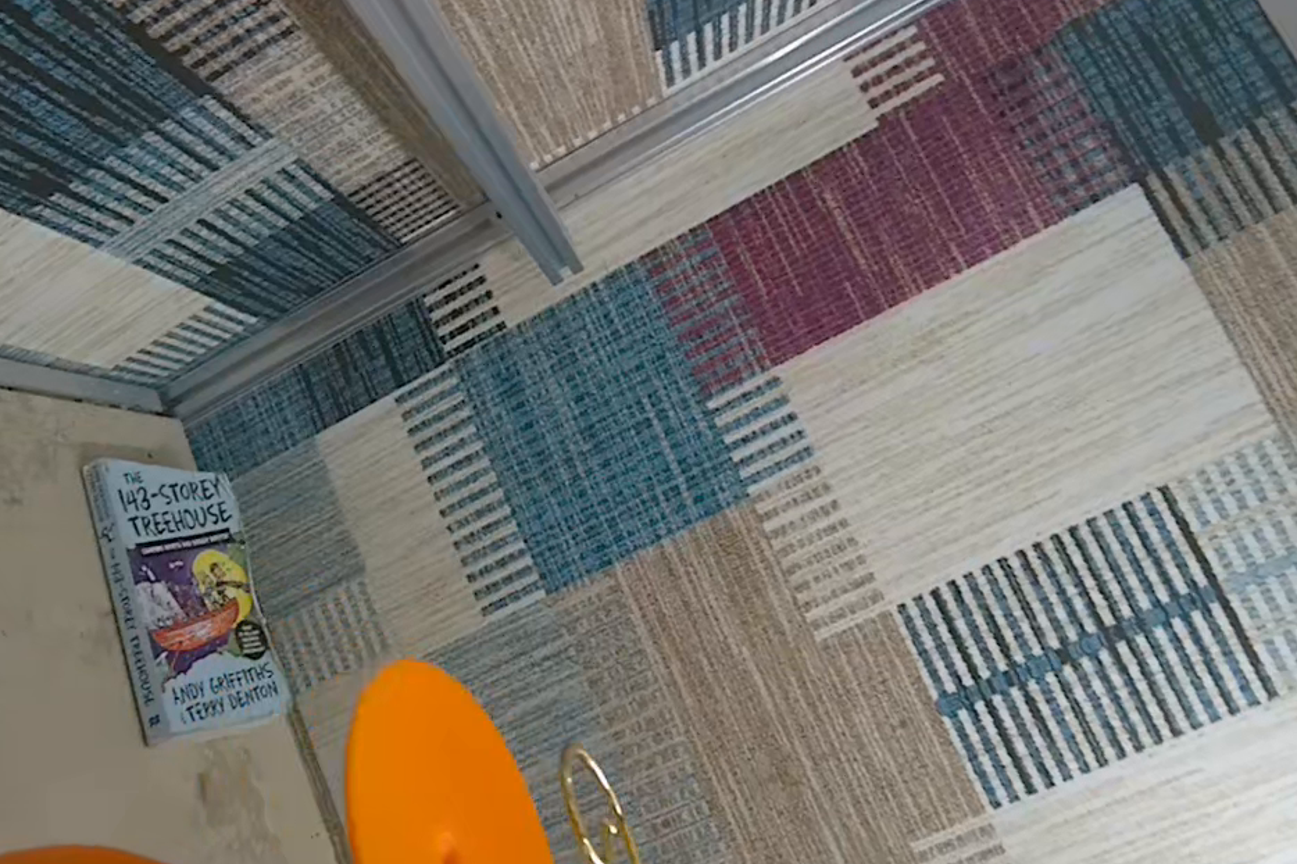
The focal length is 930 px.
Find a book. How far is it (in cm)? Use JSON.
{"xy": [208, 682], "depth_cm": 68.0}
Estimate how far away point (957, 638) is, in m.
0.729
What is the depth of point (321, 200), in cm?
70.2
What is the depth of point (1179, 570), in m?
0.695
